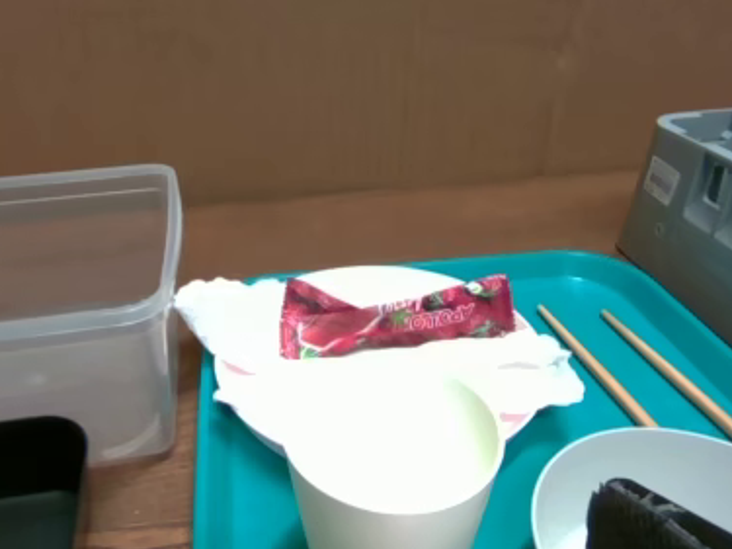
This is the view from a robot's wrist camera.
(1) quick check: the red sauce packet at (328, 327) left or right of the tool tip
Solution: right
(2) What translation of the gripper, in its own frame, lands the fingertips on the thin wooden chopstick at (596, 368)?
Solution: 17.7 cm right, 13.3 cm down and 23.3 cm forward
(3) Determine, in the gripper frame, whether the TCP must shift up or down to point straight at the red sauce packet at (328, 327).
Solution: down
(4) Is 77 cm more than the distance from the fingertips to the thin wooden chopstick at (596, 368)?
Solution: yes
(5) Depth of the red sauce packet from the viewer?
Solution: 37.1 cm
